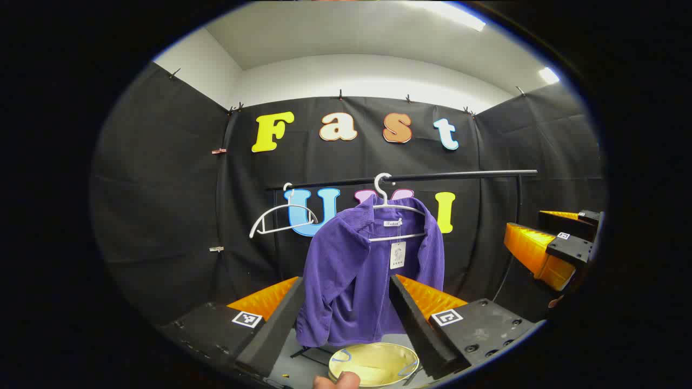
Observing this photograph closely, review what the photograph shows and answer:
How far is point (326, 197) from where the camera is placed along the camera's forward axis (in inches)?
37.29

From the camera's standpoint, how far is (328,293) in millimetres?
392

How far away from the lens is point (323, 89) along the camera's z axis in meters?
1.048

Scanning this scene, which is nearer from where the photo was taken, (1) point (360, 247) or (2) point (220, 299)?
(1) point (360, 247)

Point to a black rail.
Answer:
[433, 175]

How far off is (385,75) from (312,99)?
70.3 cm

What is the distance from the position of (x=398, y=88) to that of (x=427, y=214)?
1225 mm

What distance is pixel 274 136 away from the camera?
38.22 inches

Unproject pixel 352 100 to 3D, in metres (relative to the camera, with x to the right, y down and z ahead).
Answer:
(0.045, -0.745, 1.007)

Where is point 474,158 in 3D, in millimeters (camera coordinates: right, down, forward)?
(895, -299, 924)

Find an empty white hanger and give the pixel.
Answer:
(279, 219)

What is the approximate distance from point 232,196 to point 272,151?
41.8 cm

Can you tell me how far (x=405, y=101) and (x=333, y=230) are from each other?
1159mm

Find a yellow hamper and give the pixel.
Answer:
(375,364)

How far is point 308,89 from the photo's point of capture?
1048 mm

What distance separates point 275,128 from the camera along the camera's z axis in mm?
971

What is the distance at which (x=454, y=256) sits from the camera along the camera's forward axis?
0.898m

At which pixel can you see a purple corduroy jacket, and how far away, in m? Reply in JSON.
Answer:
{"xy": [357, 270], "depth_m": 0.393}

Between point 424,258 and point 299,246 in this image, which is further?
point 299,246

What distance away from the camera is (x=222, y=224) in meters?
0.911

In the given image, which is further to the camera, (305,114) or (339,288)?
(305,114)
